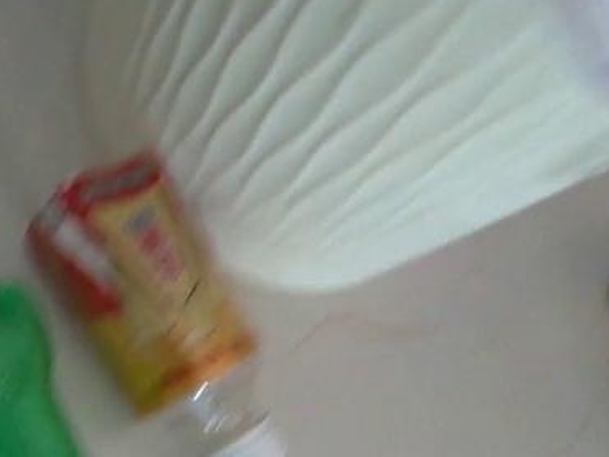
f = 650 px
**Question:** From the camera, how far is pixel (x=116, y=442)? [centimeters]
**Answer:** 25.4 centimeters

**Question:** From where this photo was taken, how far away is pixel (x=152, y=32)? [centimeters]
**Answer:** 23.4 centimeters

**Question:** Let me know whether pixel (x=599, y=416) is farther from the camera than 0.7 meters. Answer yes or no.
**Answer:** no

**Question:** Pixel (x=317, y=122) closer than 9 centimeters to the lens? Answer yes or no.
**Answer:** no

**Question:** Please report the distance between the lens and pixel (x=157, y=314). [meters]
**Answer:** 0.230 meters

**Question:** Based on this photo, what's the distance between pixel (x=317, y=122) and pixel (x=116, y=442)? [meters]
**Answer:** 0.151 meters

